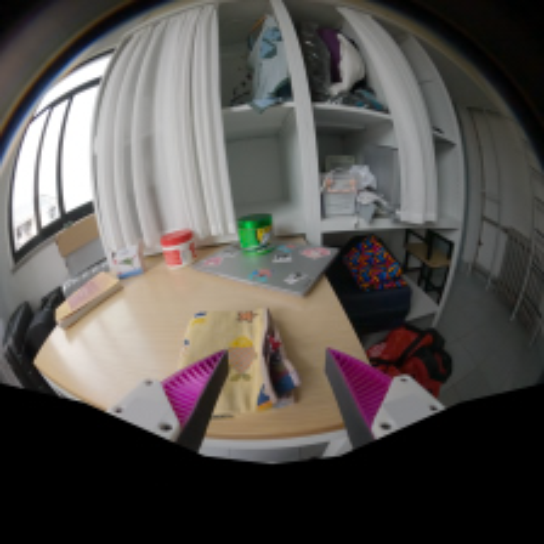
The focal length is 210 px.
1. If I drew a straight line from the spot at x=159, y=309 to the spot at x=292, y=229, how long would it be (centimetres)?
About 47.5 cm.
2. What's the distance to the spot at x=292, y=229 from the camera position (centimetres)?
About 68.4 cm.
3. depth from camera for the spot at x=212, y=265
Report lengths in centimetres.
About 50.0 cm.
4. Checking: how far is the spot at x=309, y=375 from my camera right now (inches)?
About 8.9 in.
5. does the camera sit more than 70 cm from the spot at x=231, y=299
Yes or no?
No.
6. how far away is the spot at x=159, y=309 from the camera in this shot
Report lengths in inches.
About 14.8 in.
